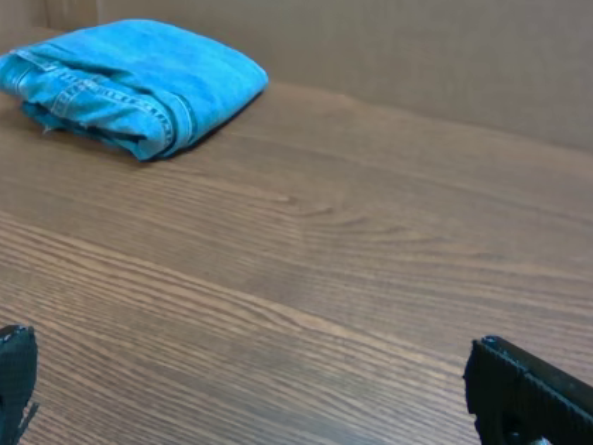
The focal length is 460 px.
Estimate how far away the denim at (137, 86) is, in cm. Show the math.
Real size ≈ 21.2 cm
Edges: (21, 47), (229, 117)
Apparent size = √((229 − 21)² + (117 − 47)²) = 219 px
Distance from the camera = focal length × real size / apparent size = 460 × 21.2 / 219 = 44.5 cm
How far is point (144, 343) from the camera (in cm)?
27.5
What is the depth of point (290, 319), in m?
0.30
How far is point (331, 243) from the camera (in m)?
0.37
